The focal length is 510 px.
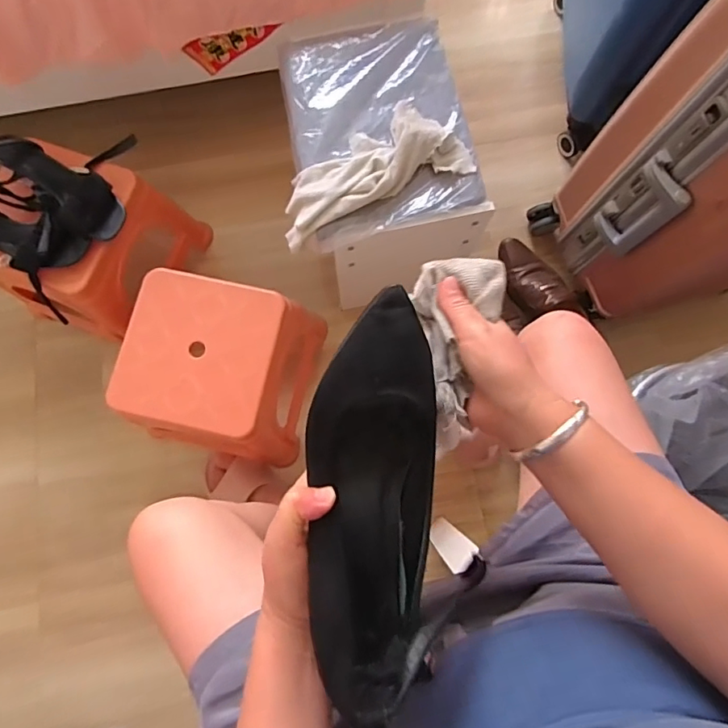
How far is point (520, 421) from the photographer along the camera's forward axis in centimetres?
33.6

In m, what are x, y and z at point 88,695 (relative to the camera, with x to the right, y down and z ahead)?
(-0.658, 0.783, 1.235)

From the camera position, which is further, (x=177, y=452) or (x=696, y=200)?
(x=177, y=452)

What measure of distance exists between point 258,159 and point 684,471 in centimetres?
97.2

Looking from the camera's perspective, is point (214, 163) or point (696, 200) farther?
point (214, 163)

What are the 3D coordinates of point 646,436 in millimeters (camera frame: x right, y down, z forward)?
(256, 64, 475)

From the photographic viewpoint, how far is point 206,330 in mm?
721

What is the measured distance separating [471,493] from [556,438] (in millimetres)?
669

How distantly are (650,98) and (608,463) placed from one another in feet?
1.882

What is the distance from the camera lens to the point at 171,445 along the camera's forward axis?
3.020ft

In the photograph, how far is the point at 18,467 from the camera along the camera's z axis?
1.321 metres

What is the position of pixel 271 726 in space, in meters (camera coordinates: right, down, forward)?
(-0.055, 0.211, 0.309)

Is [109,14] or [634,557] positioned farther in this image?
[109,14]

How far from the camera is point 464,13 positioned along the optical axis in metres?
1.369

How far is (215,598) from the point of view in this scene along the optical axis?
1.548 ft

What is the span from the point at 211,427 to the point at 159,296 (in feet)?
0.676

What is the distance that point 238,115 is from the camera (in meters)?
1.029

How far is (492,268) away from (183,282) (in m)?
0.507

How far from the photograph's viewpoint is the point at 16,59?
80.6 centimetres

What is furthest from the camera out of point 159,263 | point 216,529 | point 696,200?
point 159,263

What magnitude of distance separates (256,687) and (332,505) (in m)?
0.118

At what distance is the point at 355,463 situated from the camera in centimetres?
33.0

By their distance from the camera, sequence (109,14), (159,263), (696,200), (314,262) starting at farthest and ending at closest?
1. (314,262)
2. (159,263)
3. (109,14)
4. (696,200)
